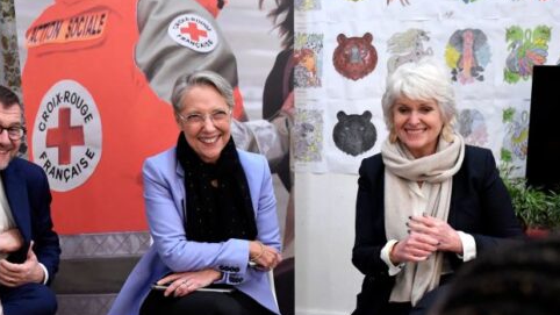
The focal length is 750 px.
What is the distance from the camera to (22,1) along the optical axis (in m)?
2.99

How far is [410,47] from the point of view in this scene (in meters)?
3.16

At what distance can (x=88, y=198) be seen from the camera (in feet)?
9.95

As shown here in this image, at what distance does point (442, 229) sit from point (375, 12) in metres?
1.23

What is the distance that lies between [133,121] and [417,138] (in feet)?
3.88

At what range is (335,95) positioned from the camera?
3249mm

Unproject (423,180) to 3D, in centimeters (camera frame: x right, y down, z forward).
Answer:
(45, 7, 240)

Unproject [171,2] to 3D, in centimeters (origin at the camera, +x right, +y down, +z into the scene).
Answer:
(-43, -61, 295)

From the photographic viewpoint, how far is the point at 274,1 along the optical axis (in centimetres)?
294

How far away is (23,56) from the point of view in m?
3.00

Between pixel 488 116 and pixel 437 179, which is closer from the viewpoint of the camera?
pixel 437 179

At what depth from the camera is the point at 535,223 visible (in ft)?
9.04

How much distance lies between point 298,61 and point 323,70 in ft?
0.39

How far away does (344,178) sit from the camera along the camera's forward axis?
10.8ft

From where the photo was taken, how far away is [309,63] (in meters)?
3.25

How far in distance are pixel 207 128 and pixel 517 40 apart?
1.35 meters

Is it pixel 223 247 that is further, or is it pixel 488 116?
pixel 488 116

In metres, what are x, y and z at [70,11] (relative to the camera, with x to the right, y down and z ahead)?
(-0.84, -0.59, 2.97)

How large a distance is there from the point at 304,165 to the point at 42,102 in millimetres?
1157

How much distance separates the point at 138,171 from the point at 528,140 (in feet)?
4.99

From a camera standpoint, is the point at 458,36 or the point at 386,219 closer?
the point at 386,219
